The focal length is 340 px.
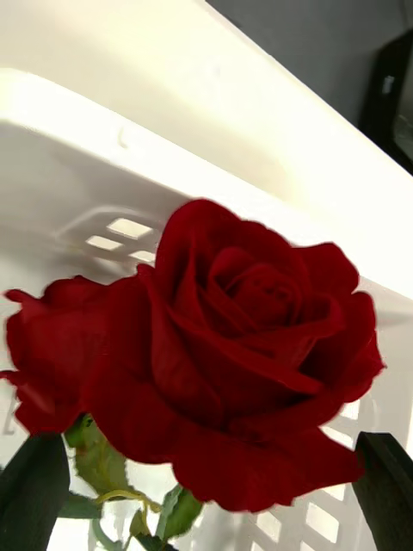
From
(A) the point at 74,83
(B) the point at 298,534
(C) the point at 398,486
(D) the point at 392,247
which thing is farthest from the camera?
(D) the point at 392,247

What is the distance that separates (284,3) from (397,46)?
171 millimetres

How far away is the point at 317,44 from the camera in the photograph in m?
0.31

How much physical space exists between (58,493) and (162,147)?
10.9 cm

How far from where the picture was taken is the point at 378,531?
3.31 inches

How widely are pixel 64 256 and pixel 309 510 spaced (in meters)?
0.23

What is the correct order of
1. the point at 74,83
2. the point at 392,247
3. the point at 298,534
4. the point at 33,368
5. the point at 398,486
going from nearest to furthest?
the point at 398,486 < the point at 33,368 < the point at 74,83 < the point at 298,534 < the point at 392,247

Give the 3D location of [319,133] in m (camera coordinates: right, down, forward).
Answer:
(0.108, -0.133, 0.310)

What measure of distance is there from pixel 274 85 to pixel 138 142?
0.23m

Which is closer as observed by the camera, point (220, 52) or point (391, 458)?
point (391, 458)

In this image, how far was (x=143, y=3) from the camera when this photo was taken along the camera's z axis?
0.727ft

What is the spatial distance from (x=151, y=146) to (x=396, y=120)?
38.0cm

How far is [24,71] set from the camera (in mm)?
188

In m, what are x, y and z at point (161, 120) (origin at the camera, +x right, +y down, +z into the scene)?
(-0.028, -0.107, 0.229)

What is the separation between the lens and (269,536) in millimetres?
245

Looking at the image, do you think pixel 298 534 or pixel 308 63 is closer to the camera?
pixel 298 534

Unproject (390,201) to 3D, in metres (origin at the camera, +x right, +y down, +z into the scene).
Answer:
(0.207, -0.083, 0.369)

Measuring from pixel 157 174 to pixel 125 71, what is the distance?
0.500 ft

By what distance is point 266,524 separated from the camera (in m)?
0.25

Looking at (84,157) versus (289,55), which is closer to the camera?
(84,157)

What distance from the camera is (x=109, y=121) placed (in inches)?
3.89

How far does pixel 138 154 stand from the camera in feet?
0.34

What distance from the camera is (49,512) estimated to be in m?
0.09
